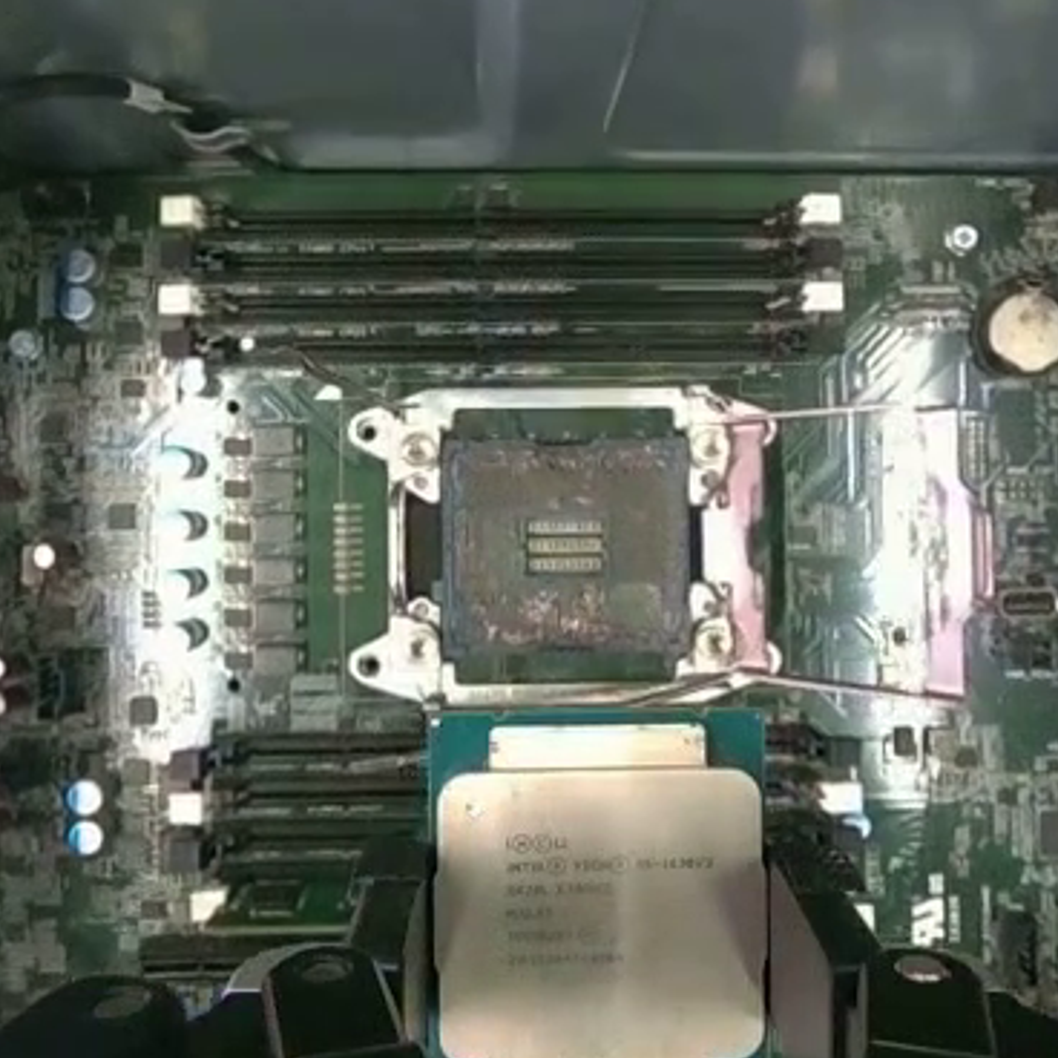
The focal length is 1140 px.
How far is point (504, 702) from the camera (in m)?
0.274
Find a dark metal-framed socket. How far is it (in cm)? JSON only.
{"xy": [550, 547], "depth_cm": 27.4}
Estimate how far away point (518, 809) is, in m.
0.144
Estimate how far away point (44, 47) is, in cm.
20.8
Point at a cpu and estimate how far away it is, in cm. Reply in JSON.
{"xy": [602, 915], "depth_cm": 14.4}
